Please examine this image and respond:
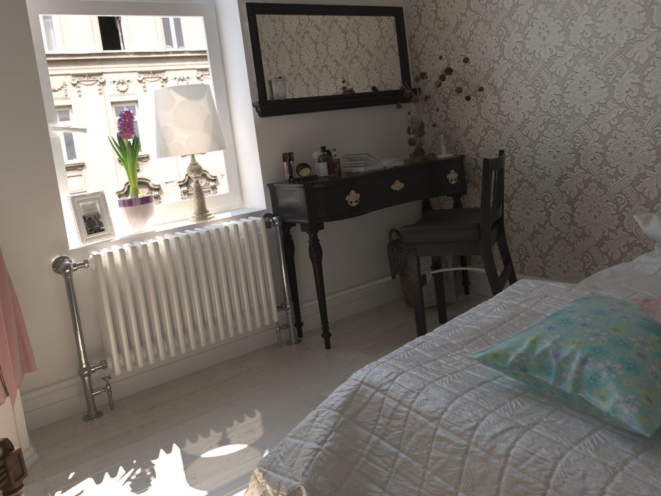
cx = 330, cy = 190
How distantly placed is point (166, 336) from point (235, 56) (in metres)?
1.42

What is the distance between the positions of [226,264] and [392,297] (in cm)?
117

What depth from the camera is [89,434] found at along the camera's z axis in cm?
222

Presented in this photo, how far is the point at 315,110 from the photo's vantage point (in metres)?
3.07

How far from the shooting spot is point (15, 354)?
199cm

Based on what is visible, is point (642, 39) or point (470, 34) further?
point (470, 34)

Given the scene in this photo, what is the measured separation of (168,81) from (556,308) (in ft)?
7.19

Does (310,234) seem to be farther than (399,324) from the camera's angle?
No

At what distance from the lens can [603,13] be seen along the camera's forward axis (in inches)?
98.0

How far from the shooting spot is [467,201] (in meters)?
3.30

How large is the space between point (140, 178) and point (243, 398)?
1176 millimetres

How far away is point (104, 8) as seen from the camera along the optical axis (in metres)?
2.70

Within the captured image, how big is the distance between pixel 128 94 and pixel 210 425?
1582 millimetres

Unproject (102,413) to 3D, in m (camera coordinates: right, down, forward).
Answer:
(-0.95, 0.93, 2.38)

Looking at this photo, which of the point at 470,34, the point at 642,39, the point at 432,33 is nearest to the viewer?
the point at 642,39

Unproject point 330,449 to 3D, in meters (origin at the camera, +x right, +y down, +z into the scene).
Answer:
(0.00, 0.54, 1.20)

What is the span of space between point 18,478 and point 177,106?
1693 mm

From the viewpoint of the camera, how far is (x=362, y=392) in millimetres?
1271

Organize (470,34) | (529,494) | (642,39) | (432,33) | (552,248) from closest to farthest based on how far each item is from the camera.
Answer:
(529,494)
(642,39)
(552,248)
(470,34)
(432,33)

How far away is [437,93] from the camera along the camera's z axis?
336cm

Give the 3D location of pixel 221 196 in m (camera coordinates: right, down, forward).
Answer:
(-0.59, 0.03, 3.05)

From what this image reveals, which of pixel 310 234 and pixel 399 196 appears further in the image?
pixel 399 196

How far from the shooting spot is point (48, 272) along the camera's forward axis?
2.35 meters
